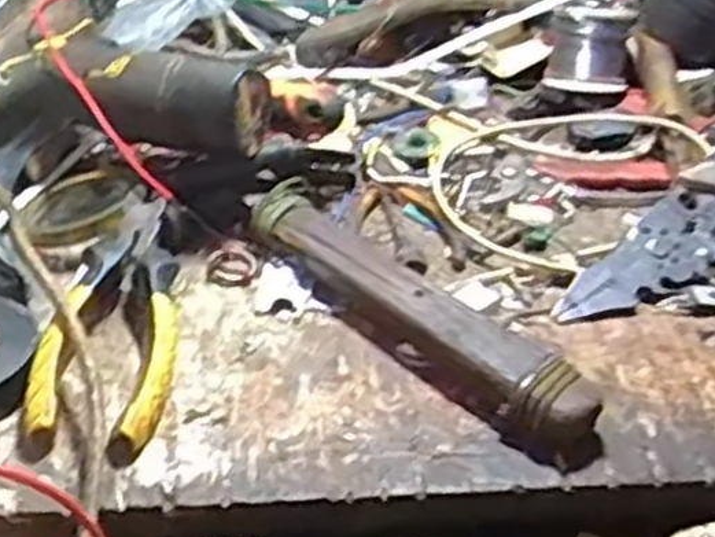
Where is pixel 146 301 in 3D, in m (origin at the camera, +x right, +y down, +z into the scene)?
(-0.101, 0.016, 0.501)

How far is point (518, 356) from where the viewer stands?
468mm

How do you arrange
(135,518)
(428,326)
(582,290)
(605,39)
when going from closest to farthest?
(135,518) < (428,326) < (582,290) < (605,39)

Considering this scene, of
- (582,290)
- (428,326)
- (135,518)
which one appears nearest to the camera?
(135,518)

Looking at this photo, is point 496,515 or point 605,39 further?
point 605,39

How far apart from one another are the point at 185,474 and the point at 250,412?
0.142 ft

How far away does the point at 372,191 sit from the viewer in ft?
1.983

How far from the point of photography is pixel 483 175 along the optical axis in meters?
0.622

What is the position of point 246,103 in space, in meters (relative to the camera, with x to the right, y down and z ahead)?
(-0.057, -0.084, 0.531)

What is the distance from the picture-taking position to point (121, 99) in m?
0.541

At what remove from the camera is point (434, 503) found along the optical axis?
44.0cm

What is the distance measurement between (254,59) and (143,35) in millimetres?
81

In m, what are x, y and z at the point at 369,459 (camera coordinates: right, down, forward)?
(0.005, 0.080, 0.448)

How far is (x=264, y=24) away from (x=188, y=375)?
1.165 feet

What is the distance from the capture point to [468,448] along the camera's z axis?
1.495 ft

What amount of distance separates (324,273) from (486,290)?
81 mm

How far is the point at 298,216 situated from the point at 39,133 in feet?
0.521

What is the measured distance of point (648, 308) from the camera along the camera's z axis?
533mm

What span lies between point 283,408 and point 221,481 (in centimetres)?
4.8

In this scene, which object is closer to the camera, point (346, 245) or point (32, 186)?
point (346, 245)

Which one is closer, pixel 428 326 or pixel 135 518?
pixel 135 518

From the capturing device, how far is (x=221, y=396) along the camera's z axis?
1.554ft

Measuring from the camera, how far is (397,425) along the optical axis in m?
0.465
